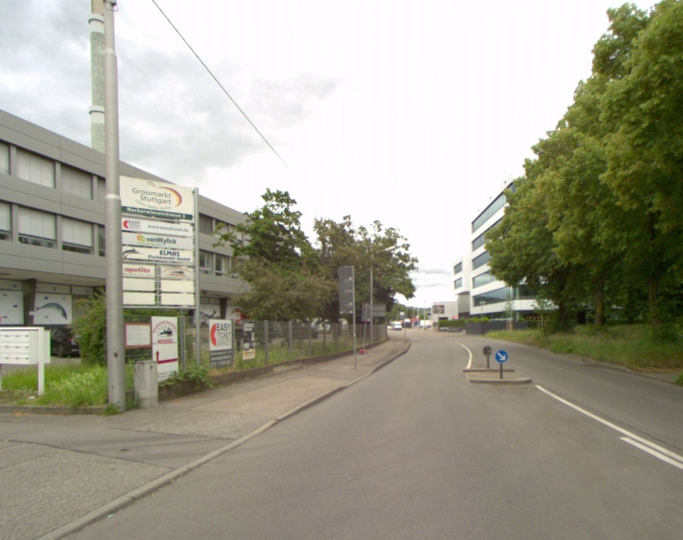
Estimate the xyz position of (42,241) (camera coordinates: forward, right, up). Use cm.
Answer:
(2693, -1680, 143)

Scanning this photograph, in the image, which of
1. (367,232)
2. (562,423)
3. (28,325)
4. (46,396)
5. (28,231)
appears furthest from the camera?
(367,232)

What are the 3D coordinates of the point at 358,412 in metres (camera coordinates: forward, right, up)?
(9.48, 0.40, -3.16)

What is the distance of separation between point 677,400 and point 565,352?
1584 centimetres

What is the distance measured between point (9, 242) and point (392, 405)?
24.3 meters

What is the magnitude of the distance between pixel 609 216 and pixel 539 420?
13.2 meters

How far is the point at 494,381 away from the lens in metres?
13.5

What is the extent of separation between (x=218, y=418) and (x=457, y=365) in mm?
15586

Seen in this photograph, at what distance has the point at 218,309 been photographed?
45.7 m

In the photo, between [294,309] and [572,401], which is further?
[294,309]

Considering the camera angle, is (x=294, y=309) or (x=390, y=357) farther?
(x=390, y=357)

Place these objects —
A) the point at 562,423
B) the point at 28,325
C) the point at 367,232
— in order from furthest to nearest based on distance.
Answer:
the point at 367,232 → the point at 28,325 → the point at 562,423

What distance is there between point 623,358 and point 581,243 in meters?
6.28

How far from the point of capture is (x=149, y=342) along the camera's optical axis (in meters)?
9.47

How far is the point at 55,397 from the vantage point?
830 centimetres

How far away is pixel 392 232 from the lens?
5566 cm

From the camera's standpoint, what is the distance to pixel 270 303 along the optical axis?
19271mm

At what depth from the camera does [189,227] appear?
12666 mm

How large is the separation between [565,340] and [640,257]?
43.6ft

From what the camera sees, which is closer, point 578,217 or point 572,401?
point 572,401

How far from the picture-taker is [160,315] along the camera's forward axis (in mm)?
13483

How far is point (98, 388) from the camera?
8.91 metres

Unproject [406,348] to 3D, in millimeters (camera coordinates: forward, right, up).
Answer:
(37467, 5772, -6823)
